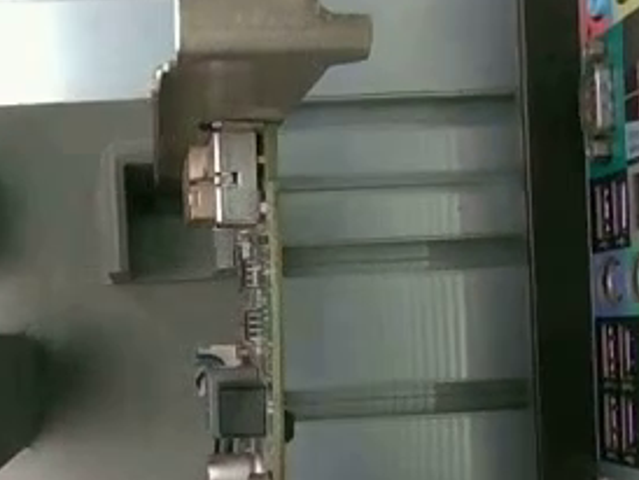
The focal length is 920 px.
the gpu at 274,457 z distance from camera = 13.7 cm.
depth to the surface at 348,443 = 25.8 cm.
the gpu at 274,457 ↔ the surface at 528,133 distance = 14.5 cm.
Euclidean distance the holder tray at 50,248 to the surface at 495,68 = 13.4 cm.
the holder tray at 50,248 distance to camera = 24.5 cm.
